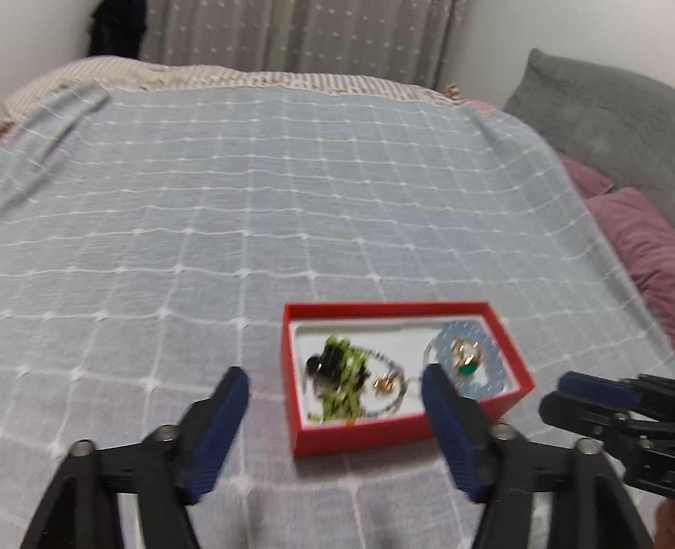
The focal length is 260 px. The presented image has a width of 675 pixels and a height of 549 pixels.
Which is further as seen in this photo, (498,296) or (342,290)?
(498,296)

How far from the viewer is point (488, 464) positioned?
6.2 centimetres

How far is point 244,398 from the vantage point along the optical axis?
0.338ft

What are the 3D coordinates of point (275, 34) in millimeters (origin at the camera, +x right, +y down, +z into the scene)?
(-422, -1688, 1570)

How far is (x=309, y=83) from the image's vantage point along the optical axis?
2.351 feet

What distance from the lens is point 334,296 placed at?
31.0 centimetres

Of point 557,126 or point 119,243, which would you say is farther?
point 557,126

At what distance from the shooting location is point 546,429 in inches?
8.62

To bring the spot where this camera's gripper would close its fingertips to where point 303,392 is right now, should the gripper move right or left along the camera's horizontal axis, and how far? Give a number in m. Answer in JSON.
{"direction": "left", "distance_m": 0.021}

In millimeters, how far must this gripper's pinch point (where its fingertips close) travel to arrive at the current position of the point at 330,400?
58

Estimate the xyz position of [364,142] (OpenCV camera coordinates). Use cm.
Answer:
(5.8, -31.1, 63.0)

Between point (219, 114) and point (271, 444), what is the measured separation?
27.78 inches

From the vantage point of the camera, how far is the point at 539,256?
0.46m

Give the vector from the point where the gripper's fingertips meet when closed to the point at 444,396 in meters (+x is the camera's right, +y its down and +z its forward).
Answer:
(0.034, 0.001, -0.041)

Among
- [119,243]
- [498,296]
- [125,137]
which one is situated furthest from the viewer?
[125,137]

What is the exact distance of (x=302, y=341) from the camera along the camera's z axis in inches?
8.28

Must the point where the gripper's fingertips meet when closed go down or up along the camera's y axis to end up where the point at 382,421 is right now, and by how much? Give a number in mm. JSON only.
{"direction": "down", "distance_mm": 41}

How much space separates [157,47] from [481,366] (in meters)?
2.72

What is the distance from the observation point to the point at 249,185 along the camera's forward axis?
47.4cm

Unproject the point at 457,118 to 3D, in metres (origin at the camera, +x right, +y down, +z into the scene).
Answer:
(0.329, -0.453, 0.719)

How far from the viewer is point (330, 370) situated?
188 mm

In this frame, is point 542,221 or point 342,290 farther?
point 542,221

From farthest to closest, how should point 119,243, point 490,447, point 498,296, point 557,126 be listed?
point 557,126, point 498,296, point 119,243, point 490,447

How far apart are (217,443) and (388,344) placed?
0.546 ft

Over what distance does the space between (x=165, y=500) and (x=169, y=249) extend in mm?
326

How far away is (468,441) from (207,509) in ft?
0.55

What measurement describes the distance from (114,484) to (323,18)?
2.33 metres
